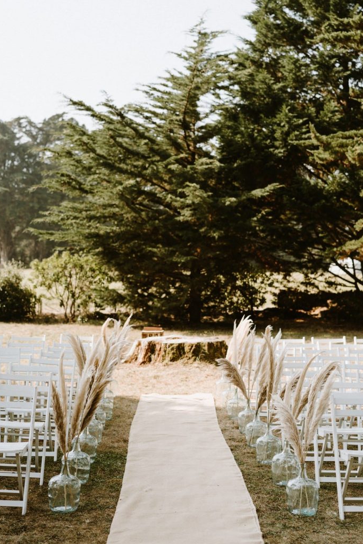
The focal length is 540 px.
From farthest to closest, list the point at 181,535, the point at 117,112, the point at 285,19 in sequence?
the point at 285,19 → the point at 117,112 → the point at 181,535

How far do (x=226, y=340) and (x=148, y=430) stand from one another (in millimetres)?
8356

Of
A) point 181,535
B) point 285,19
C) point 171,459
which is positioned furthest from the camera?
point 285,19

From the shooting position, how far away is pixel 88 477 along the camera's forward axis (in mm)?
5258

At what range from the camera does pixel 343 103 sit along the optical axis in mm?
19487

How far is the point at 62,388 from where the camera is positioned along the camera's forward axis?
15.0ft

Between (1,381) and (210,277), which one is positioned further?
(210,277)

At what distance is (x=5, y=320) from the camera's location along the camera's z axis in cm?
1847

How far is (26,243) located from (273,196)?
983 inches

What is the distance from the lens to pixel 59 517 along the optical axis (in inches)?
174

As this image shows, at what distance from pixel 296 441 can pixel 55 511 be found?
2073mm

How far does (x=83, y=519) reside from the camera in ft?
14.4

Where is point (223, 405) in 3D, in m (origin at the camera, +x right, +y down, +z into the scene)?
(0.66, 2.10, 8.58)

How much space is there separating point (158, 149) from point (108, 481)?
13.4 m

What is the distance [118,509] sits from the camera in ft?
14.9

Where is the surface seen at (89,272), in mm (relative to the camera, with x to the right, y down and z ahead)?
(-3175, 5, 18659)

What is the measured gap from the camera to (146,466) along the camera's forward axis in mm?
5643

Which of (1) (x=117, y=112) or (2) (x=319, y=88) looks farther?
(2) (x=319, y=88)

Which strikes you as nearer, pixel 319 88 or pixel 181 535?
pixel 181 535

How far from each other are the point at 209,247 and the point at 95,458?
40.9 ft

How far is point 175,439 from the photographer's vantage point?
6.62 meters

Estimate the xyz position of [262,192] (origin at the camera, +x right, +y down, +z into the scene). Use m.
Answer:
(2.52, -2.49, 16.72)

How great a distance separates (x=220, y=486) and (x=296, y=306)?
15798 millimetres
